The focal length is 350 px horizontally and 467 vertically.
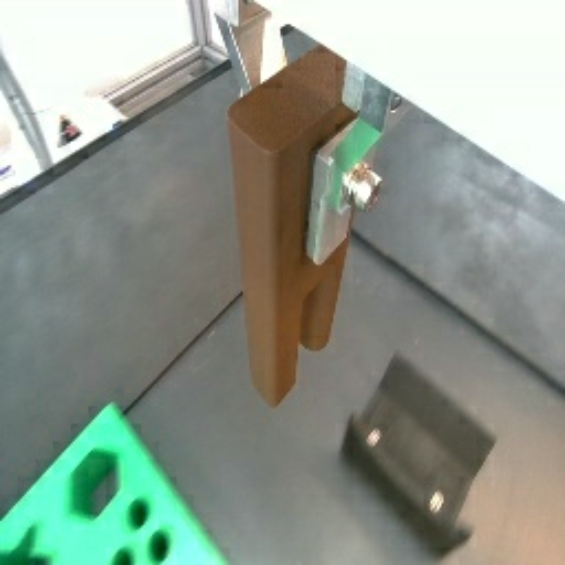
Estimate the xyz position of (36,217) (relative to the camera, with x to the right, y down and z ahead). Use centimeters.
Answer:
(-25.7, -5.4, 36.7)

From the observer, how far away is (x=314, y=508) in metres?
0.36

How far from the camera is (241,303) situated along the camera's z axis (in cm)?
49.3

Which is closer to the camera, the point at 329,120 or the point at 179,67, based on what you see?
the point at 329,120

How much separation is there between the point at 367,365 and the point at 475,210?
0.704 ft

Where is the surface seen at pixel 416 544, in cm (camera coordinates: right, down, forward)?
(14.0, 19.4, 34.2)

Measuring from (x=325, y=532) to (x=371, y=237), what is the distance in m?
0.32

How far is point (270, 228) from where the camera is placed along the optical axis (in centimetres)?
12.8

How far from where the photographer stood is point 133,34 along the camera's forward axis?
86.4 cm

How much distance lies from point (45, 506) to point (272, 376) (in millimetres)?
275

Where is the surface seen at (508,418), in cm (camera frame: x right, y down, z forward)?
(27.3, 11.8, 40.2)

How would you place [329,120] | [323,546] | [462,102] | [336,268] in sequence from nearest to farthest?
[462,102], [329,120], [336,268], [323,546]

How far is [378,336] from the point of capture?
461 millimetres

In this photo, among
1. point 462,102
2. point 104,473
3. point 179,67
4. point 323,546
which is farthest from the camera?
point 179,67

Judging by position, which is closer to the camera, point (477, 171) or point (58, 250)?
point (58, 250)

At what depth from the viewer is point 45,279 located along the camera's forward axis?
37.0cm

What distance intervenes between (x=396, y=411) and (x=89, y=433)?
336 millimetres

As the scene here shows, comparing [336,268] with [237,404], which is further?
[237,404]

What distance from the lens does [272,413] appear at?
0.41m

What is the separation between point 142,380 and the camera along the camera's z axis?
16.55 inches

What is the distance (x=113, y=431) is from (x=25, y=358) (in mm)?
111

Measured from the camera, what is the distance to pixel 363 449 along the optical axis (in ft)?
1.12

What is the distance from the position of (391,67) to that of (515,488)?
41.7 cm
